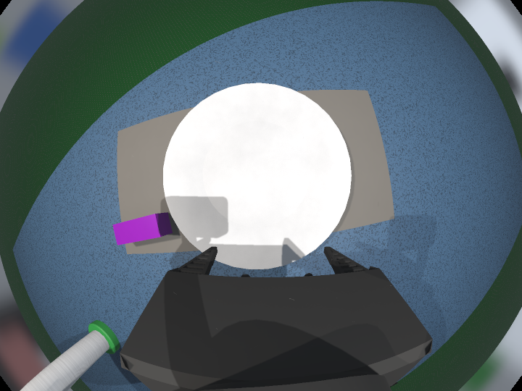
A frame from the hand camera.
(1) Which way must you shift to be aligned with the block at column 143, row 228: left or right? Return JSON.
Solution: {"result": "left"}
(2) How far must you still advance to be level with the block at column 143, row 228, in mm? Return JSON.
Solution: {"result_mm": 88}
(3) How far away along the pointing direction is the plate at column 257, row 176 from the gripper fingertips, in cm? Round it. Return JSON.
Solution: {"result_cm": 14}
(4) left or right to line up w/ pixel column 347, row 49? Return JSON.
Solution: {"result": "right"}
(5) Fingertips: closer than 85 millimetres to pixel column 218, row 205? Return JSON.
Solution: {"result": false}
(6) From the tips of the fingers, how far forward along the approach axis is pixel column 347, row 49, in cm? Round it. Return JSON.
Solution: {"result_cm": 22}
